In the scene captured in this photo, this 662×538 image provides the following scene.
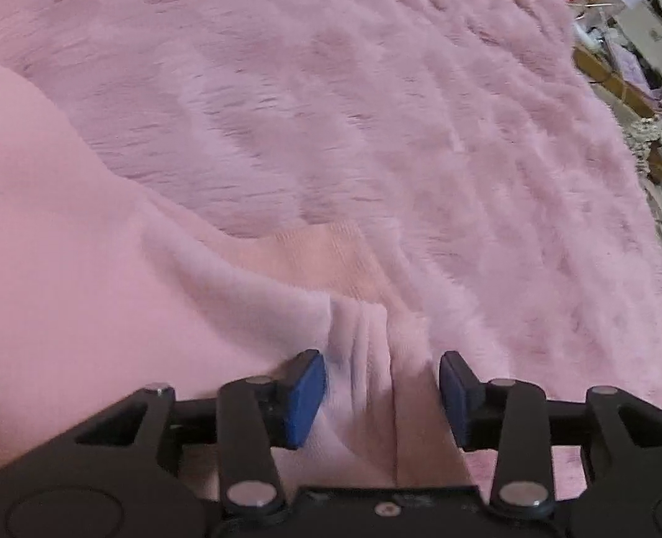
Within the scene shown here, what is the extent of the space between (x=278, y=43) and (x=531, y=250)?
226mm

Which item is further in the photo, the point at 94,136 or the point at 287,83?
the point at 287,83

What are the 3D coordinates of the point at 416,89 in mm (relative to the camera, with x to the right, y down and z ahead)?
(63, -138, 334)

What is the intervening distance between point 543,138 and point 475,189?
0.150 meters

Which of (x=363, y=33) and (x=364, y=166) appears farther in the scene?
(x=363, y=33)

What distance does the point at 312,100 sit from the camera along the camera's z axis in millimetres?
276

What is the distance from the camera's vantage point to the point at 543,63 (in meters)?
0.484

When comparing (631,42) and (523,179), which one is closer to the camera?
(523,179)

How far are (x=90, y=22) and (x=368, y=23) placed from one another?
226mm

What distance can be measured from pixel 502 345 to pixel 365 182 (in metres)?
0.123

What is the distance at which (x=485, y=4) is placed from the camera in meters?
0.516

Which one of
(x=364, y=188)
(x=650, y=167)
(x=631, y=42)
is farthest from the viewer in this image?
(x=631, y=42)

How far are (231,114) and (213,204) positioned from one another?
0.062 meters

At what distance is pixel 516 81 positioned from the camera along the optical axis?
0.426 meters

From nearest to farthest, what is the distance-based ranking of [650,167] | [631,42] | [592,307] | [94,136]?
1. [94,136]
2. [592,307]
3. [650,167]
4. [631,42]

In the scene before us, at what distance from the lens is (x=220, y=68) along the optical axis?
25.2 centimetres

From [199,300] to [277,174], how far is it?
11.5 cm

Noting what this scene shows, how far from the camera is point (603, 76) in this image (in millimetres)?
724

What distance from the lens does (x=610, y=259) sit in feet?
1.160

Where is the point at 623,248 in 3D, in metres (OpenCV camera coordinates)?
(0.271, -0.017, 0.374)

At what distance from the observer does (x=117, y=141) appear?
0.200 m

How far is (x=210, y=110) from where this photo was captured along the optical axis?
0.771ft

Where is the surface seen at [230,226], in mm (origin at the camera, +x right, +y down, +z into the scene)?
(-46, -19, 210)
